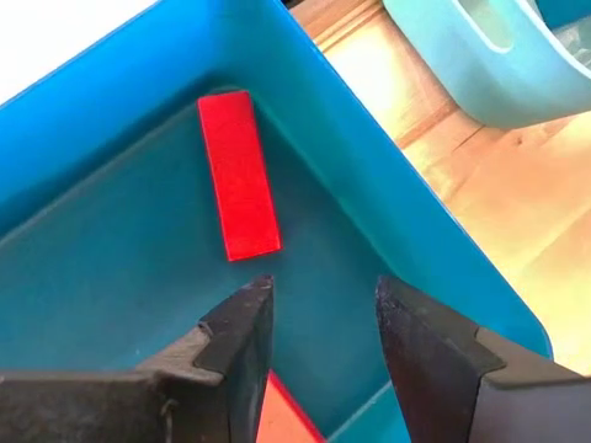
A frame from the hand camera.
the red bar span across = 24mm
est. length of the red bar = 75mm
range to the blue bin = 140mm
